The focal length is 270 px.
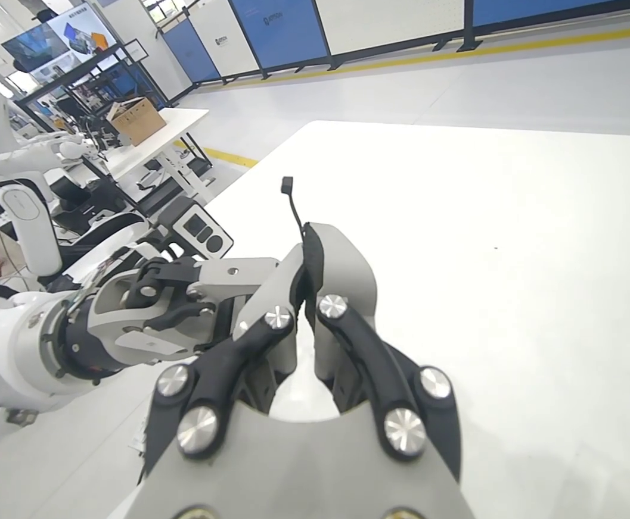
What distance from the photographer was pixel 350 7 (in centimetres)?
214.9

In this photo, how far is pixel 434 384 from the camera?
70 millimetres

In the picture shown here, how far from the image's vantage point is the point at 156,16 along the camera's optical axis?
377.0 cm

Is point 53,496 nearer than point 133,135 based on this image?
Yes

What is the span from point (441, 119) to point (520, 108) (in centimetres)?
39.0

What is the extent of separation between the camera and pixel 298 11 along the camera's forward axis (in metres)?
2.462

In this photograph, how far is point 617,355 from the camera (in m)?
0.204

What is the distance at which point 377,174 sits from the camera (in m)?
0.437

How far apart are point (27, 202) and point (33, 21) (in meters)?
3.870

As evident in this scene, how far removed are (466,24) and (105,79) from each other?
375.9 centimetres

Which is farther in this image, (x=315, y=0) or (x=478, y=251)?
(x=315, y=0)

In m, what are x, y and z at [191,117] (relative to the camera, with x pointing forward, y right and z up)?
(1.430, -0.676, 0.784)

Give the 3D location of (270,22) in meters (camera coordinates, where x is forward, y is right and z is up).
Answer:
(2.748, -0.478, 2.602)

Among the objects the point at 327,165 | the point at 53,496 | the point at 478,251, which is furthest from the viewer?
the point at 53,496

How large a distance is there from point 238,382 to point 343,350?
0.101 feet

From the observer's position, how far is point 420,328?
279 mm

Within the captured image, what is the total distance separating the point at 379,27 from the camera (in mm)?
2131

